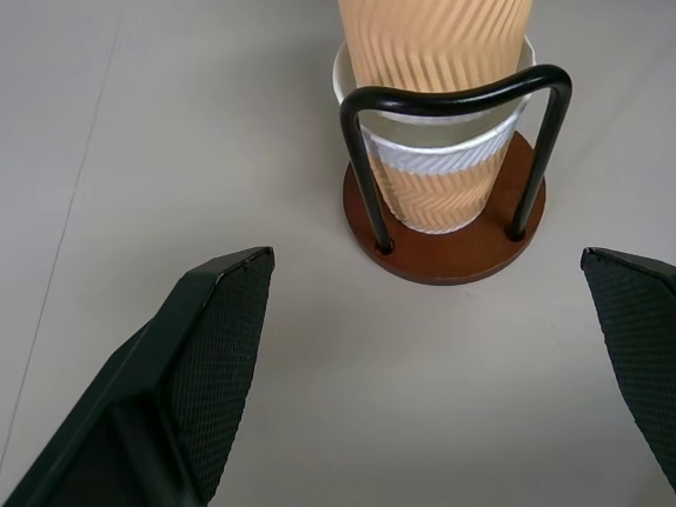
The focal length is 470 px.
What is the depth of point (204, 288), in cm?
7.4
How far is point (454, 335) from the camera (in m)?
0.227
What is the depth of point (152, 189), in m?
0.280
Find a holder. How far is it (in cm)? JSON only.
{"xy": [469, 254], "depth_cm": 22.3}
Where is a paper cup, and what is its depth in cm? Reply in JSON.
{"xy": [436, 12], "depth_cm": 11.9}
